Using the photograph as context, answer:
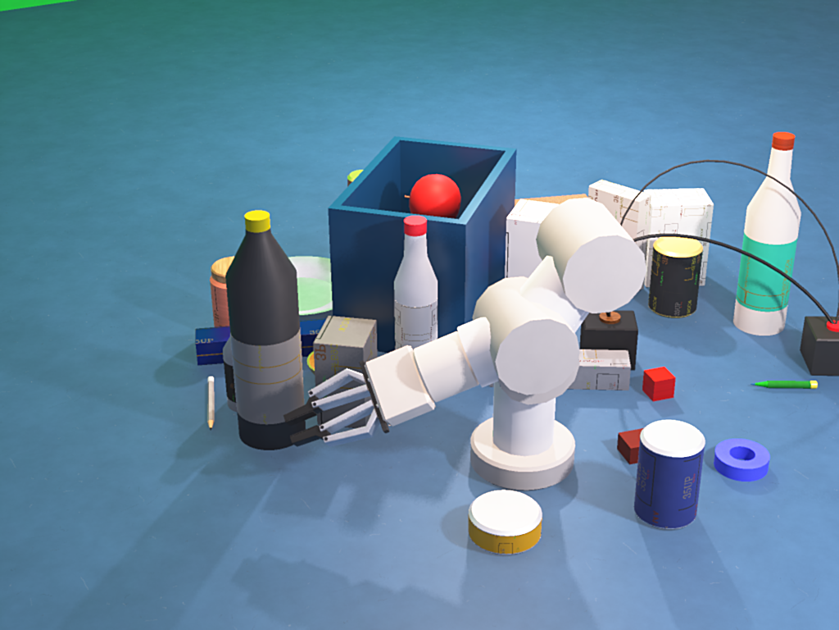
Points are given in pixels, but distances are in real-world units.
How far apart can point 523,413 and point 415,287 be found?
28.3cm

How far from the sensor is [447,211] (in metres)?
1.902

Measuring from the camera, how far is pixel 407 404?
4.922 feet

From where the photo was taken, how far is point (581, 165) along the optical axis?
8.307ft

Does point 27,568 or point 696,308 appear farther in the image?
point 696,308

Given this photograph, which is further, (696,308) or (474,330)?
(696,308)

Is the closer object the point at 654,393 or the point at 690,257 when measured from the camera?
the point at 654,393

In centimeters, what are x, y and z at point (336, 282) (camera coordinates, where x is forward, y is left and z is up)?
(185.2, 12.0, 4.7)

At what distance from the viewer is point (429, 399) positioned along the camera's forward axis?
1.498 m

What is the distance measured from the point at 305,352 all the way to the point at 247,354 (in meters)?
0.275

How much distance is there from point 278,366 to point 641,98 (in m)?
1.548

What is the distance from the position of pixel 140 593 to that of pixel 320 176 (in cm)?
122.2

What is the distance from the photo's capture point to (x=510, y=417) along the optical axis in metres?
1.563

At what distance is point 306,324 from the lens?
6.173 feet

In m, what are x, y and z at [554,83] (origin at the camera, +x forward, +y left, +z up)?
(2.988, -0.314, 0.538)

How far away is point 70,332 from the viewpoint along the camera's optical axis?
1.942 m

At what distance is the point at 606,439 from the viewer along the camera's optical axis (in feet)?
5.504
